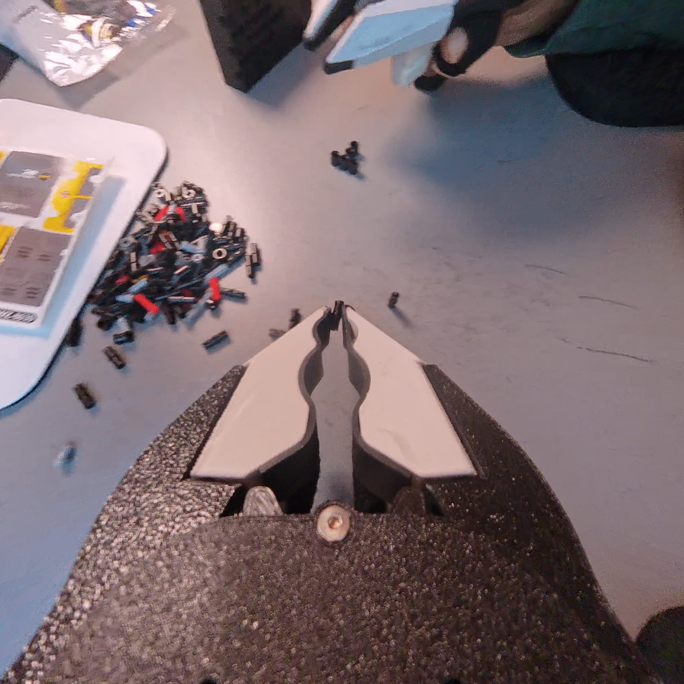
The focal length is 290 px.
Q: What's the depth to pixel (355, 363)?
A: It's 10.7 centimetres away.
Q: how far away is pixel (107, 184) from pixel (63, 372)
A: It's about 14.1 centimetres.
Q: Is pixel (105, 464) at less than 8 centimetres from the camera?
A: No
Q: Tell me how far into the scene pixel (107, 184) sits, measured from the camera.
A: 21.2 centimetres, roughly.
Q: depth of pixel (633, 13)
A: That's 20.1 centimetres.
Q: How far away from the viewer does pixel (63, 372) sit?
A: Estimated at 17.5 centimetres.
